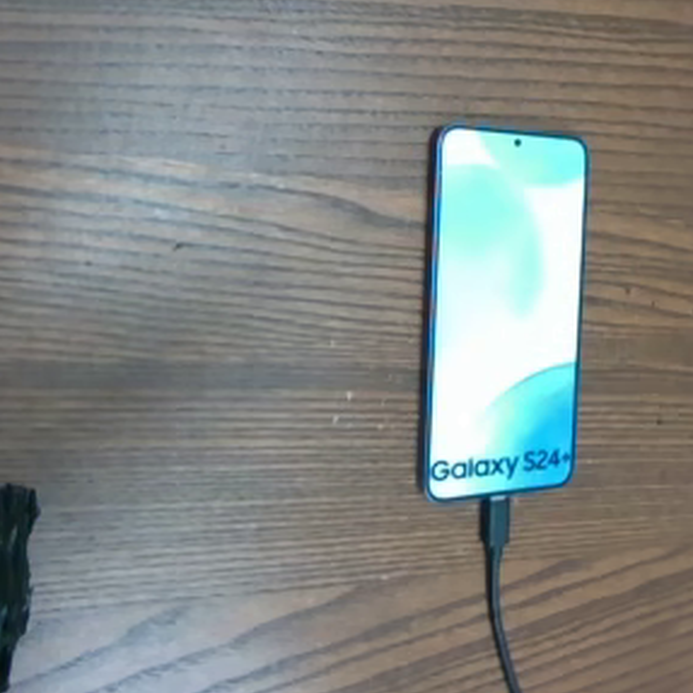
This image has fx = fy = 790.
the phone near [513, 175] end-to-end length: 6.1in.
